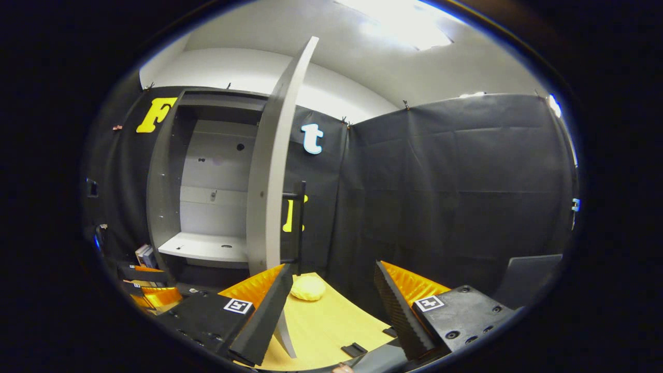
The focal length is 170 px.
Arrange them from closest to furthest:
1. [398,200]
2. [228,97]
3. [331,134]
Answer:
[228,97] → [398,200] → [331,134]

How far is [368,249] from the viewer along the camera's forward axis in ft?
3.319

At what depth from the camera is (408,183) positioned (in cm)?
87.7

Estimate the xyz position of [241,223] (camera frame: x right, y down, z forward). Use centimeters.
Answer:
(-42.1, 17.3, 67.0)

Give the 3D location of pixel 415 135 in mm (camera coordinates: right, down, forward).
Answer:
(509, -383, 870)

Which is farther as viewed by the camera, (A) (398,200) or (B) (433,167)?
(A) (398,200)

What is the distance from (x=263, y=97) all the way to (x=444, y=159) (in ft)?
2.975

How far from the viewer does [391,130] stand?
1.018m

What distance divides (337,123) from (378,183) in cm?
74.3

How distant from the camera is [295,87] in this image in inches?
6.81

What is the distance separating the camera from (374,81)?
2.010 meters

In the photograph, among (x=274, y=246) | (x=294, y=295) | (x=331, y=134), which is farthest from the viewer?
(x=331, y=134)

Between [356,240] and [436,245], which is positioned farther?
[356,240]

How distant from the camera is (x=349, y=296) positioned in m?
1.027

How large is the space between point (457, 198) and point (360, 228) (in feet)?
2.201

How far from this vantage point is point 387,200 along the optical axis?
0.973 metres

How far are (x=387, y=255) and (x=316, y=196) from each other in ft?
2.238

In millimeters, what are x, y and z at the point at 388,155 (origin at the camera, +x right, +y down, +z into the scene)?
(367, -259, 1013)

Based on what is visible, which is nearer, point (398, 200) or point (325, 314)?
point (325, 314)

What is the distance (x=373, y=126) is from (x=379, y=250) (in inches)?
39.79

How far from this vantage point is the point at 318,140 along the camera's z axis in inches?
48.36

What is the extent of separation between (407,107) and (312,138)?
0.751 meters

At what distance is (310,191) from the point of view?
3.913ft
